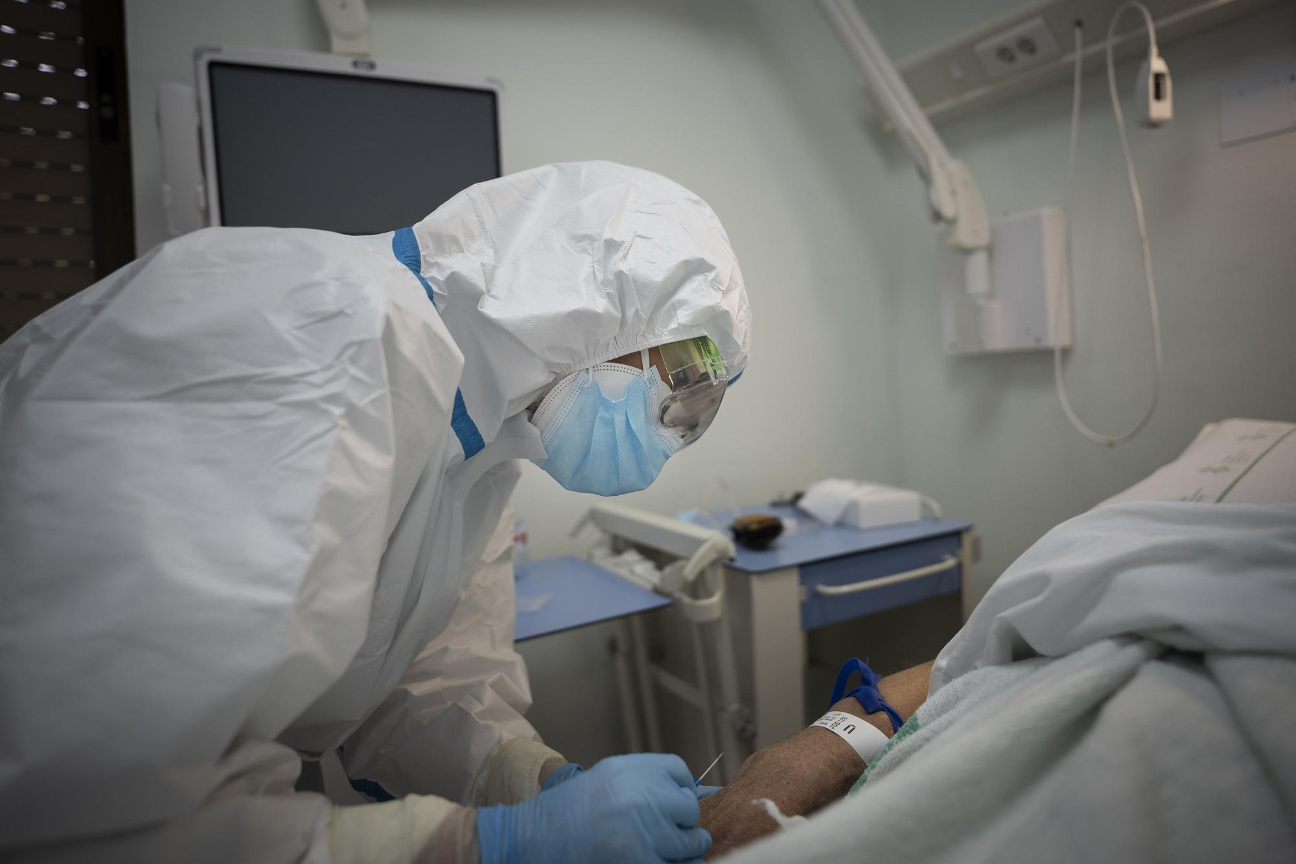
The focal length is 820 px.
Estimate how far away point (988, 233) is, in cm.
129.6
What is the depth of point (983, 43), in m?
1.28
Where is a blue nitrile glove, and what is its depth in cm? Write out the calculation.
Position in the image: (601, 817)
Edge pixels: (477, 835), (694, 804)
Size in the image = √((694 - 477)² + (835 - 804)²) = 219 px
Physical size ≈ 14.5 cm
Depth = focal length · physical size / size in the image = 820 · 14.5 / 219 = 54.3 cm
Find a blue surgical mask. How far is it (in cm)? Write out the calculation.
Position in the image: (604, 430)
Edge pixels: (551, 476), (659, 379)
Size in the image = √((659 - 551)² + (476 - 379)²) = 145 px
Physical size ≈ 12.8 cm
Depth = focal length · physical size / size in the image = 820 · 12.8 / 145 = 72.4 cm
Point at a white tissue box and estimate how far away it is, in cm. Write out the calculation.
Position in the image: (860, 503)
Edge pixels: (799, 501), (921, 507)
Size in the image = √((921 - 799)² + (507 - 501)²) = 122 px
Physical size ≈ 19.2 cm
Depth = focal length · physical size / size in the image = 820 · 19.2 / 122 = 129.0 cm
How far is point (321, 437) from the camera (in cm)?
48.2
